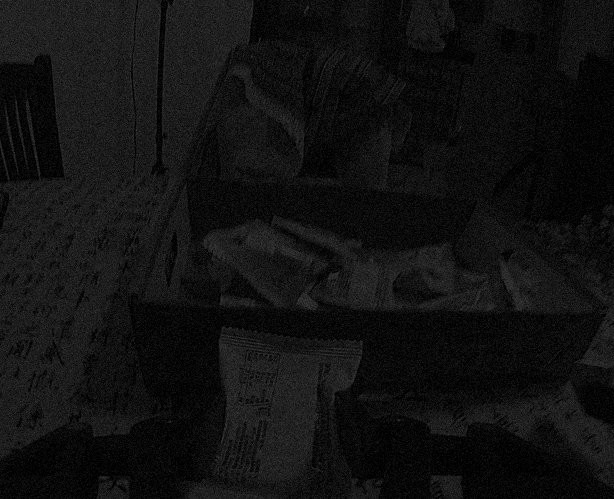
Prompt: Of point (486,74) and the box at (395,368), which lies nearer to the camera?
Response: The box at (395,368).

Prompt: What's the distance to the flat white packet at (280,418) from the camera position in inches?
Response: 5.5 in.

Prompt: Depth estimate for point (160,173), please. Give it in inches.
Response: 65.1 in.

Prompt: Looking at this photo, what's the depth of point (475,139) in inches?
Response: 22.7 in.

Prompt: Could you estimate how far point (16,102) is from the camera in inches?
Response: 30.1 in.

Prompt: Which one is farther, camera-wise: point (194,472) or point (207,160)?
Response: Point (207,160).

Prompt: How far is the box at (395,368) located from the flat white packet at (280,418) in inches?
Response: 4.5 in.

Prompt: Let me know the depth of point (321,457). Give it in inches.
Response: 5.1 in.

